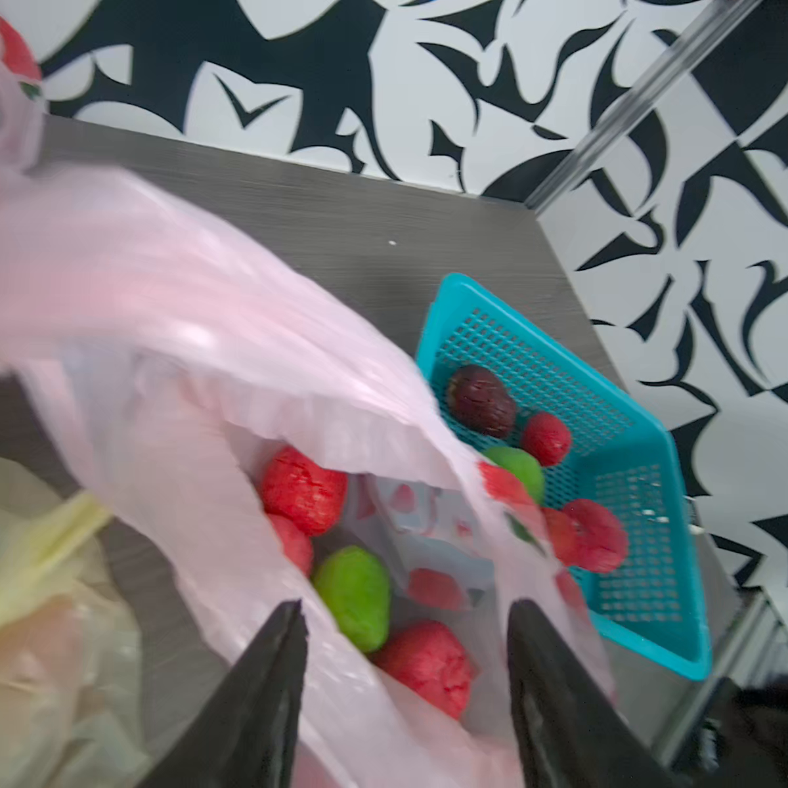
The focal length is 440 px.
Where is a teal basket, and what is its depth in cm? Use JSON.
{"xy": [637, 519], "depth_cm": 50.8}
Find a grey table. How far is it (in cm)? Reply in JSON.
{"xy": [303, 197], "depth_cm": 54.9}
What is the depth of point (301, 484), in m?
0.302
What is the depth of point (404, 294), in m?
0.569
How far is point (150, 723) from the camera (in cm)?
26.3
